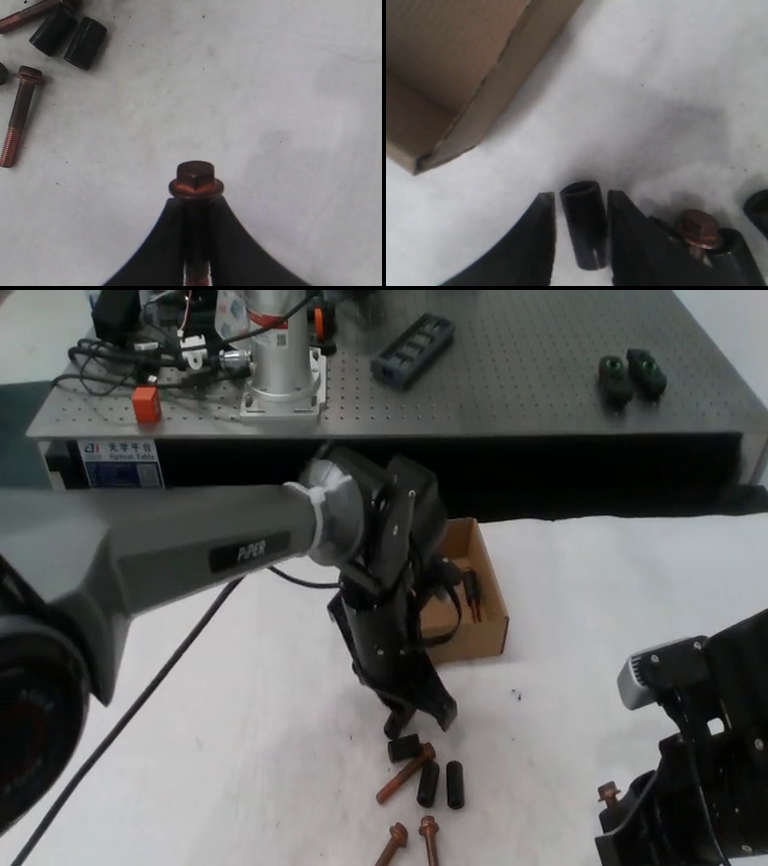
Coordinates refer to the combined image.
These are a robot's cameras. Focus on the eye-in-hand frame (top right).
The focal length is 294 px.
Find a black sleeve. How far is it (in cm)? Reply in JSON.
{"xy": [585, 229], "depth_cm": 11.7}
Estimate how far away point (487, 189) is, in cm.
14.4
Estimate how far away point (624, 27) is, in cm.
14.4
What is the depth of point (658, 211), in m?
0.147
